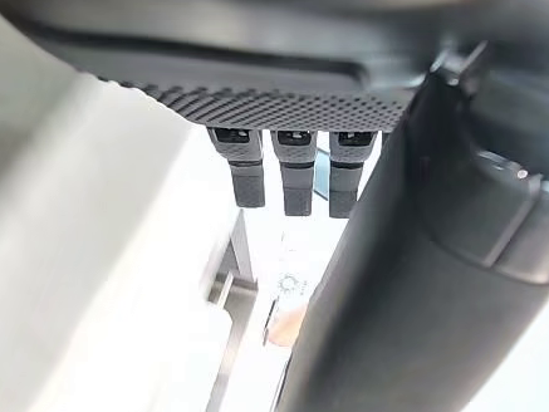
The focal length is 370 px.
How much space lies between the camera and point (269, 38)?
0.048 meters

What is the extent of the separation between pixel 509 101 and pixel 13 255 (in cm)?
15.2

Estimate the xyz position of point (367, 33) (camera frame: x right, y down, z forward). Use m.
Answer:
(0.011, -0.020, 0.045)

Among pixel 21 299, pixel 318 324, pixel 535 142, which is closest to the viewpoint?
pixel 535 142

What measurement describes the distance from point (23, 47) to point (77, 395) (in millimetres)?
135

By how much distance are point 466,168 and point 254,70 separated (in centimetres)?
3.1

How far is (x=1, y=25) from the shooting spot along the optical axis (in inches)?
6.58

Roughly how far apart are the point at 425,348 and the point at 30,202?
0.476ft

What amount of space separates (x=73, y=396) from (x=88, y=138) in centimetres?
9.6

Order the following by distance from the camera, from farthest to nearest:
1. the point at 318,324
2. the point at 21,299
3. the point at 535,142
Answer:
the point at 21,299
the point at 318,324
the point at 535,142

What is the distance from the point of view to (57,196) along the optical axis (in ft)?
0.495

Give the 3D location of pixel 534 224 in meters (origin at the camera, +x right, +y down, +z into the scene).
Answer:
(0.032, 0.002, 0.042)

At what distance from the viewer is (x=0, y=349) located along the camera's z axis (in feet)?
0.414

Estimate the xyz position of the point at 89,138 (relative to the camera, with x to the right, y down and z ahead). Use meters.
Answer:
(-0.072, -0.026, 0.164)

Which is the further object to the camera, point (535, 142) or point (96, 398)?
point (96, 398)

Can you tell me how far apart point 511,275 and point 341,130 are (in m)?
0.050

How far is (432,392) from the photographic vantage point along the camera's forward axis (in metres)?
0.056

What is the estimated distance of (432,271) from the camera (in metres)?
0.048

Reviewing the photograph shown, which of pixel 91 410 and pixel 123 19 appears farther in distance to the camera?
pixel 91 410

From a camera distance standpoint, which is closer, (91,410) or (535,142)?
(535,142)

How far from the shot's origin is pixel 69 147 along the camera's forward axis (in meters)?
0.160

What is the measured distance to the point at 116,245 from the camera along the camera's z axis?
150 mm

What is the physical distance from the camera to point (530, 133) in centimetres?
4.4
